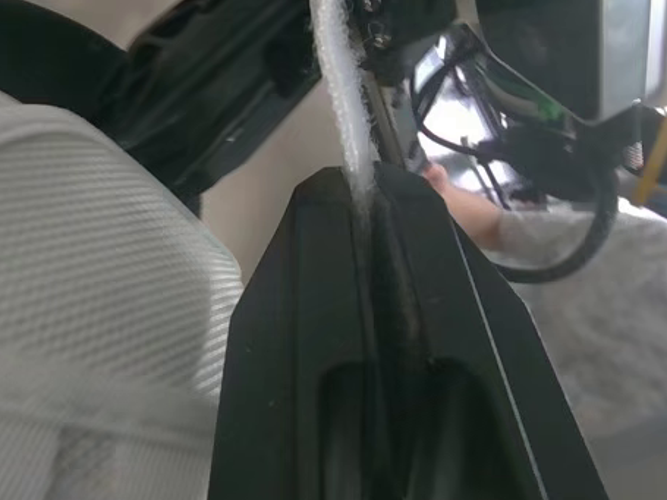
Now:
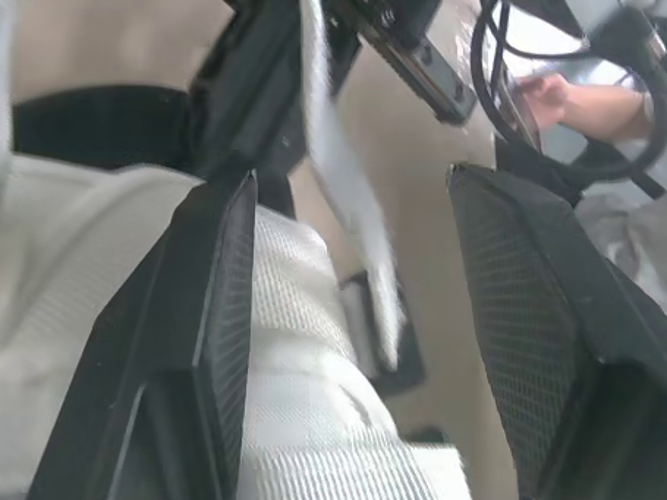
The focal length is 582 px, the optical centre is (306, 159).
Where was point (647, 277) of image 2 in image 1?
hidden
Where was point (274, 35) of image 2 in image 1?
[252, 16]
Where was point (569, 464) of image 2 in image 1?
on the gripper
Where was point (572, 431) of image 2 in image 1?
on the gripper
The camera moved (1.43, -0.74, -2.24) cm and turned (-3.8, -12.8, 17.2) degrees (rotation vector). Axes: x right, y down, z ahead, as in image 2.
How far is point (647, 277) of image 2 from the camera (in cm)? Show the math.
In image 1: hidden, so can't triangulate
Depth ≈ 80.1 cm
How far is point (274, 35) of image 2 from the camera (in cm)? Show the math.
In image 1: (252, 16)
Lens distortion: small
With the camera's turn undone = (252, 16) rotated by (3.8, 12.8, -17.2) degrees = (334, -21)
Parallax in x = 334 - 274 = 60 px
Pixels from centre = 334 - 306 = 28 px
Depth = (focal length * move right - pixels from centre * move ahead) / parallax = (582 * 1.43 - 28 * (-2.24)) / 60 = (832.26 - (-62.72)) / 60 = 894.98 / 60 = 14.9 cm
